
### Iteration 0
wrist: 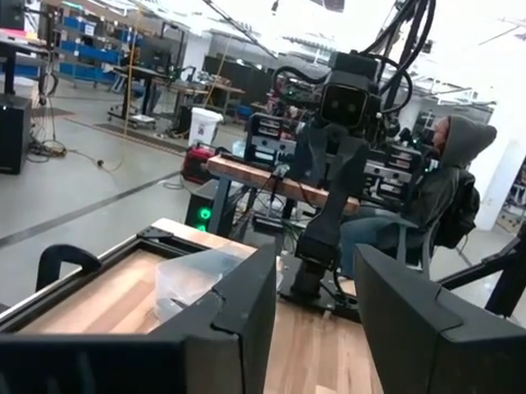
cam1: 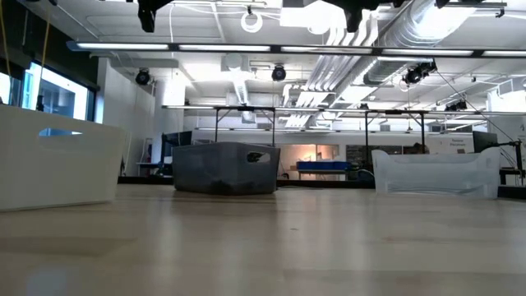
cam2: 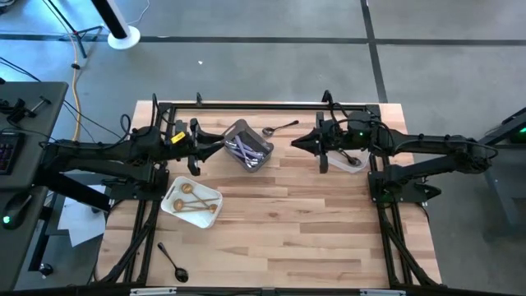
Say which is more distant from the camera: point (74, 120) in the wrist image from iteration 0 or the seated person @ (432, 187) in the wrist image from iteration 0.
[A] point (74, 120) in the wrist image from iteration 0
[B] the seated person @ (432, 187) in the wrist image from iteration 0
A
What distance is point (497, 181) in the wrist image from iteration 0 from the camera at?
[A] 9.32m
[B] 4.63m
B

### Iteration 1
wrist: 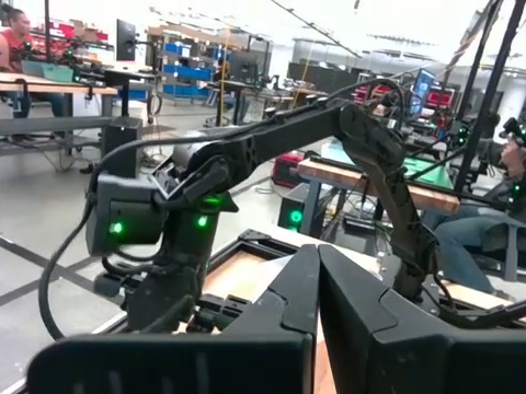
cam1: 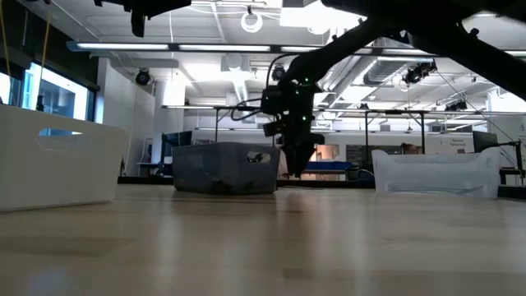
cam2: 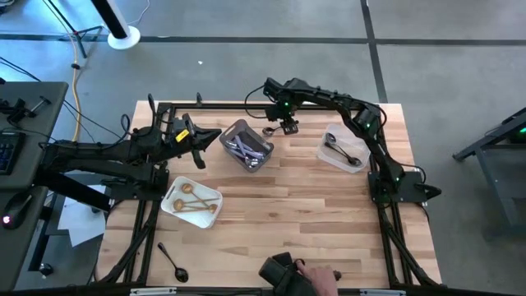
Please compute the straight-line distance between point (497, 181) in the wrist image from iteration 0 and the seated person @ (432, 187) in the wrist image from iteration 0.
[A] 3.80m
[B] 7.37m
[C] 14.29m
A
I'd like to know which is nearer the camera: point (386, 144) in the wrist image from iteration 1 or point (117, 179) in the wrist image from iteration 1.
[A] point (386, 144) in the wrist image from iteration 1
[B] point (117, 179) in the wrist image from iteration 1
B
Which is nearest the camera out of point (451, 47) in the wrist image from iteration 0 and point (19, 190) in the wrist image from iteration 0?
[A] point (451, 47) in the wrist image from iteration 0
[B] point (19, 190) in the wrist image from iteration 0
B
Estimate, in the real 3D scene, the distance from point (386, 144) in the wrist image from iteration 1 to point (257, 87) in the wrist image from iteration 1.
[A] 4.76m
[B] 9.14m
A
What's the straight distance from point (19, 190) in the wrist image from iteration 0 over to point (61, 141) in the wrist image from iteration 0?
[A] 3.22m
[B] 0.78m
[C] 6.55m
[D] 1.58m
D
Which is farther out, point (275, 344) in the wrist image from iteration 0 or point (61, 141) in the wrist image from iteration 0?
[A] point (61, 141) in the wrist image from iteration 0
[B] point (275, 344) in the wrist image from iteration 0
A
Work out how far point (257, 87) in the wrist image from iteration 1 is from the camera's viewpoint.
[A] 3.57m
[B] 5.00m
B
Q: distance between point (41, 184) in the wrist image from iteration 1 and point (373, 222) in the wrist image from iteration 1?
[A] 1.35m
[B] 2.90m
B
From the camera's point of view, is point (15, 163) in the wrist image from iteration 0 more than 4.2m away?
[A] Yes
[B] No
B
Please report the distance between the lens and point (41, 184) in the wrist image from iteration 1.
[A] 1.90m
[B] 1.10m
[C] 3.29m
C
